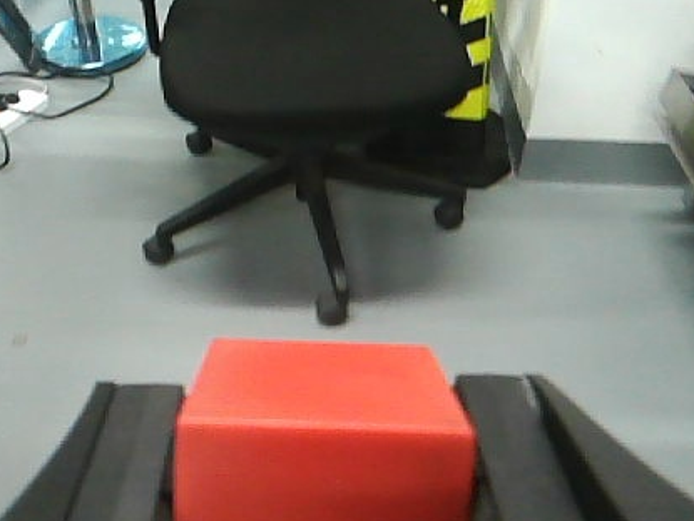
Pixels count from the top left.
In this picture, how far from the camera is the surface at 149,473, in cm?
The z-distance from the camera to the surface at 149,473 is 9.0 centimetres.

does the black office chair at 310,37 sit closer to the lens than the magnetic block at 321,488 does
no

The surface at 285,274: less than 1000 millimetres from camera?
no

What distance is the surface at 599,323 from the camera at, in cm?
From the viewpoint of this photo, the surface at 599,323 is 152.1 centimetres away.

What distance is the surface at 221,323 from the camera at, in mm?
The depth of the surface at 221,323 is 1479 millimetres.

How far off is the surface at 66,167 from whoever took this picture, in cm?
The distance between the lens and the surface at 66,167 is 183.2 centimetres.

